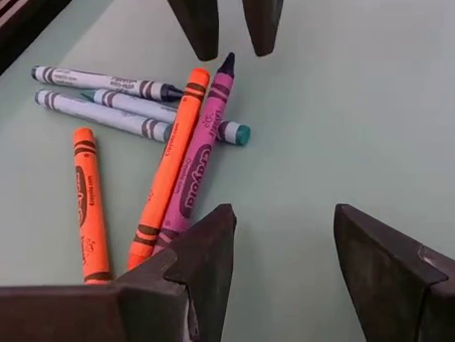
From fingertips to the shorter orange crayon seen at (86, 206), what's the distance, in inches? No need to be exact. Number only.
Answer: 3
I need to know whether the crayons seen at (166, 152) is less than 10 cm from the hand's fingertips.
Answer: yes
